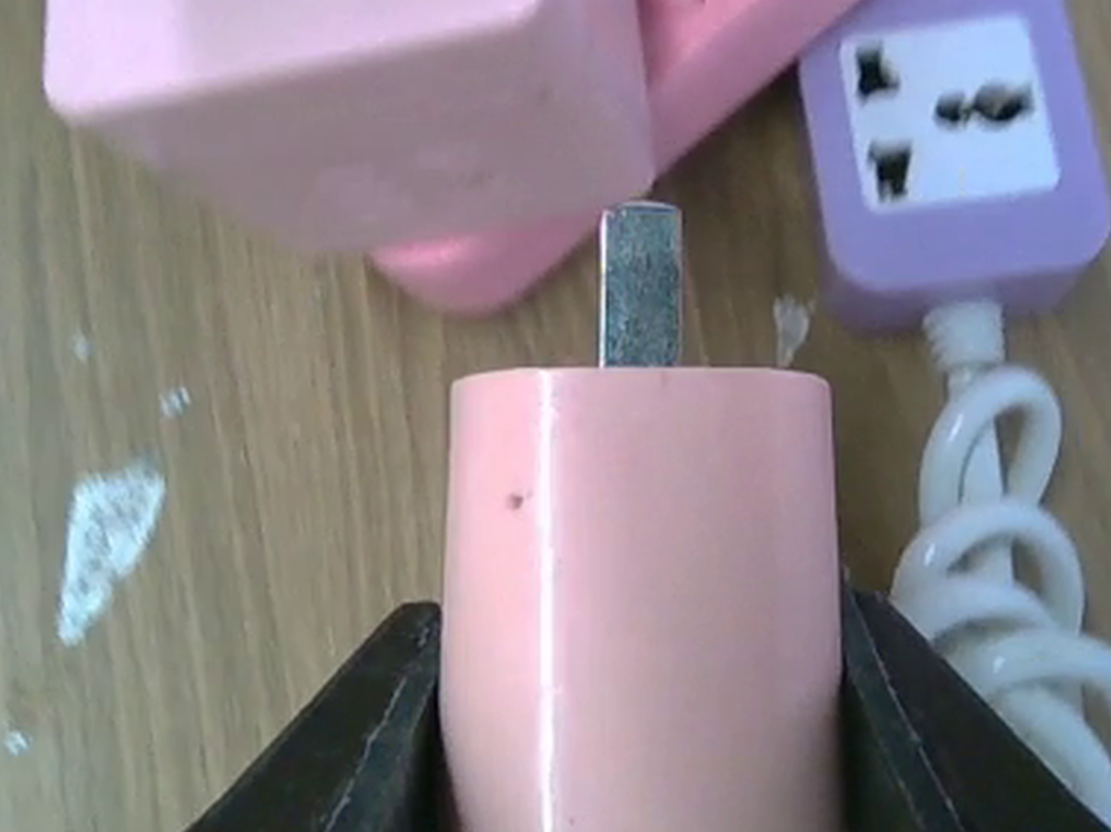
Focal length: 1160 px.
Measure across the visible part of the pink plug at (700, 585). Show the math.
Real span ≈ 2.6 cm
Opposite edges: (446, 589), (840, 583)
Span in the image = √((840 - 446)² + (589 - 583)²) = 394 px
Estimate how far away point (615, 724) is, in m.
0.067
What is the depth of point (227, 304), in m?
0.199
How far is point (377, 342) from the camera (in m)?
0.203
